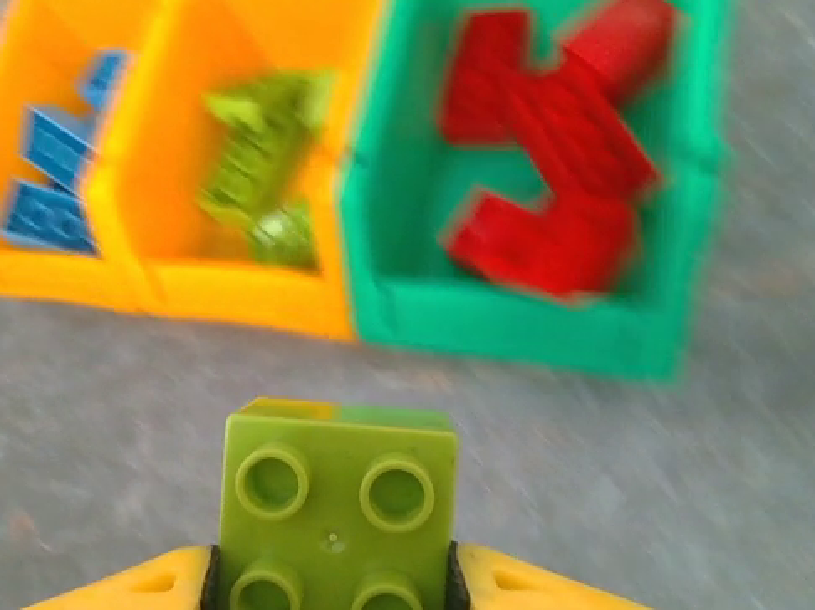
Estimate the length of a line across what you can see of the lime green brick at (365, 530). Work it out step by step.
Real size ≈ 3.1 cm
Edge pixels: (222, 519), (449, 537)
Size in pixels = sqrt((449 - 222)^2 + (537 - 519)^2) = 228 px
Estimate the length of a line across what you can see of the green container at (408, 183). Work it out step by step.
Real size ≈ 12.1 cm
Edge pixels: (364, 114), (723, 163)
Size in pixels = sqrt((723 - 364)^2 + (163 - 114)^2) = 362 px
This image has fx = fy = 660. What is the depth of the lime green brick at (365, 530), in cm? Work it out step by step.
Depth = focal length * real size / size in pixels = 660 * 3.1 / 228 = 9.0 cm
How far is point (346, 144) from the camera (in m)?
0.247
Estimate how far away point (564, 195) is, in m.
0.252
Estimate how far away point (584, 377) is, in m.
0.263
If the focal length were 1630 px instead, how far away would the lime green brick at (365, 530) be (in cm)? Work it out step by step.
Depth = focal length * real size / size in pixels = 1630 * 3.1 / 228 = 22.2 cm
